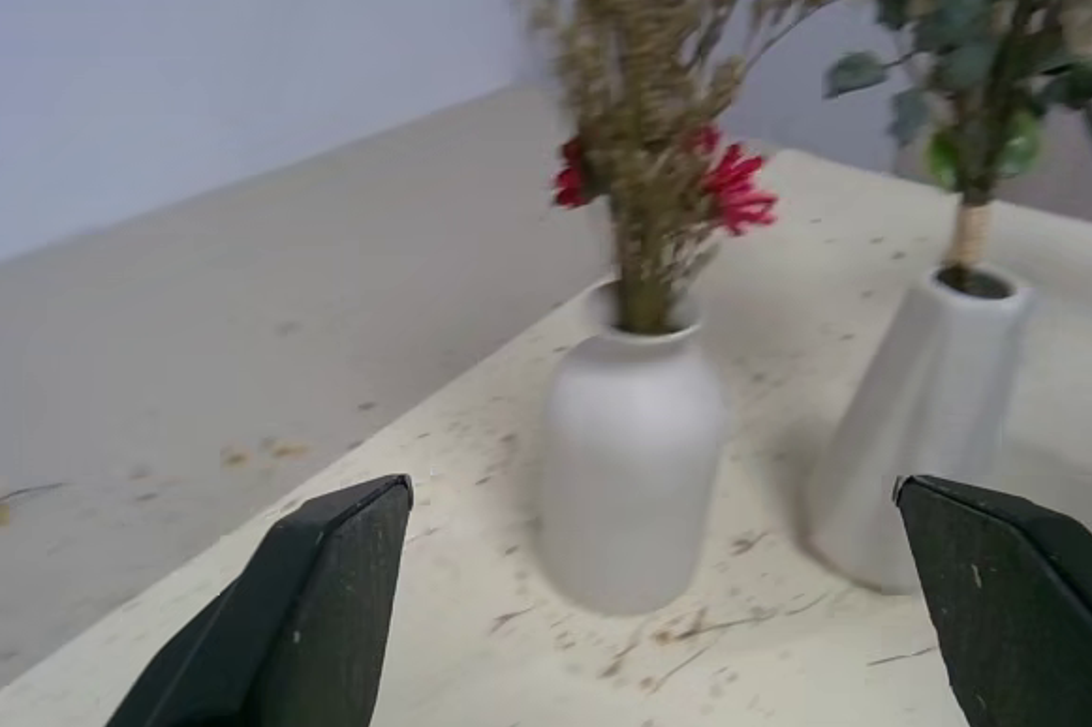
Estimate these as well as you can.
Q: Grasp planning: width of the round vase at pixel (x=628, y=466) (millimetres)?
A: Approx. 75 millimetres.
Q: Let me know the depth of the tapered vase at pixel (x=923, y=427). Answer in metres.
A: Approx. 0.306 metres.
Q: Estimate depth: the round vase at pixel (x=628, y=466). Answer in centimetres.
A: Approx. 29.1 centimetres.
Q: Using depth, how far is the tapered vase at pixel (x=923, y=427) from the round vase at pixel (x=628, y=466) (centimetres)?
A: Approx. 12.5 centimetres.
